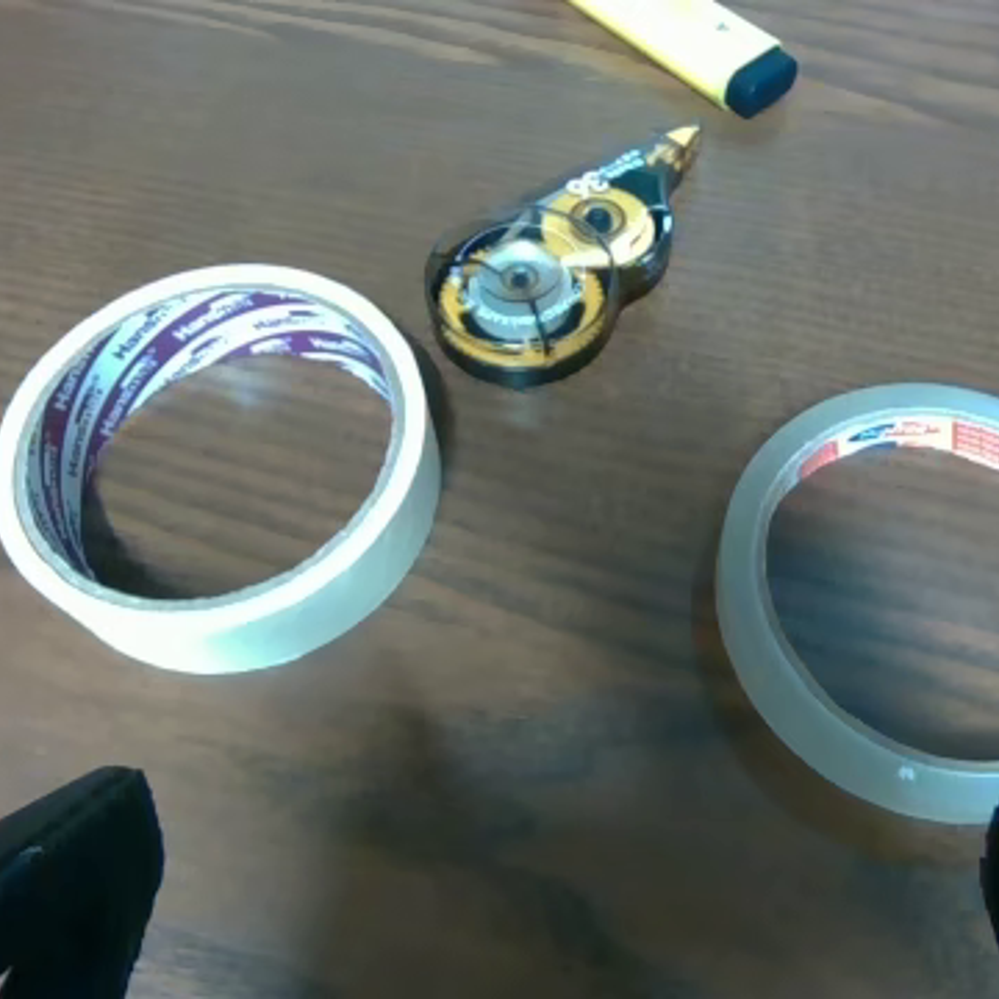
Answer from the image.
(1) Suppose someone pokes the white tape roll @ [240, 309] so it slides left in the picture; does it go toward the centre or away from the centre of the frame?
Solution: Away from the centre.
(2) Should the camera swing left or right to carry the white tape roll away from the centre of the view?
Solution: Right.
